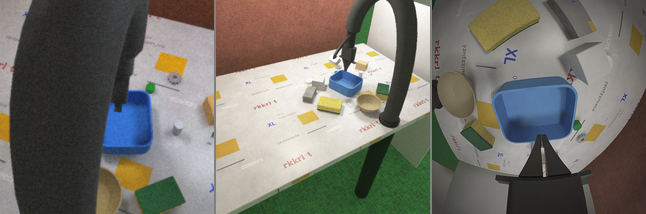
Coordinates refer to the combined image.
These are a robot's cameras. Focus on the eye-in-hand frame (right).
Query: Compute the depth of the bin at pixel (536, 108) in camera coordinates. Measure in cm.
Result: 22.8cm.
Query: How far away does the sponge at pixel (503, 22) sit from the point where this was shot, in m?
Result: 0.106m.
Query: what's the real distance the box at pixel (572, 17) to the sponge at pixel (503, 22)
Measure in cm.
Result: 11.2cm.
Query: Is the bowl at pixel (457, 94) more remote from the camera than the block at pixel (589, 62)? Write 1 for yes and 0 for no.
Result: 1
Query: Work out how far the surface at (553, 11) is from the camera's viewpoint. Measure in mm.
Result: 123mm.
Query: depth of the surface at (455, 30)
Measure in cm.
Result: 11.1cm.
